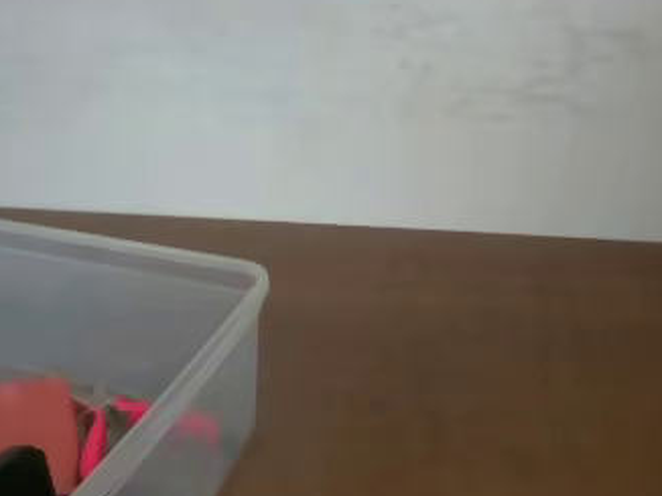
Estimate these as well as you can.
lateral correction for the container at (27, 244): left
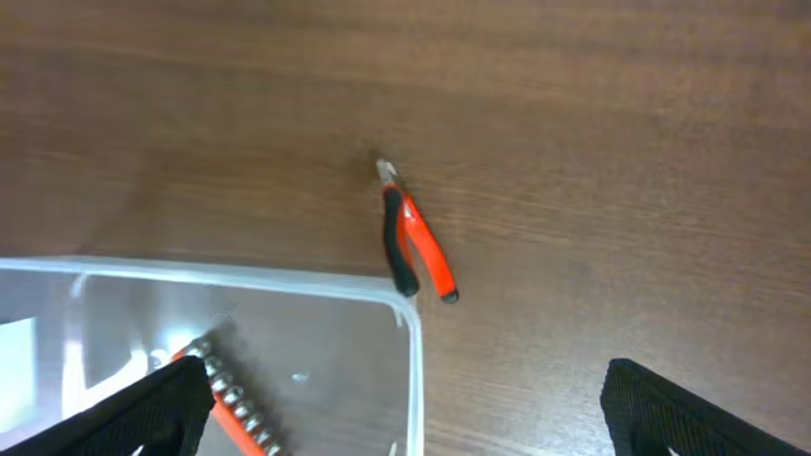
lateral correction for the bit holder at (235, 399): left
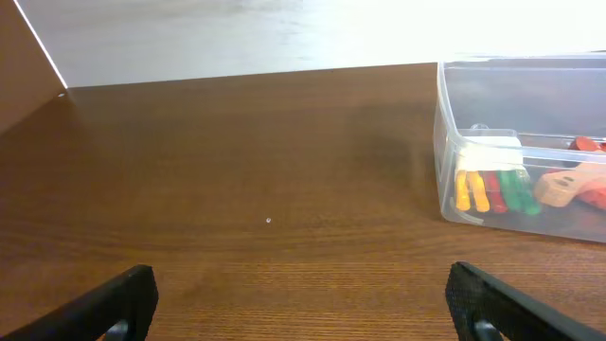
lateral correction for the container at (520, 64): right
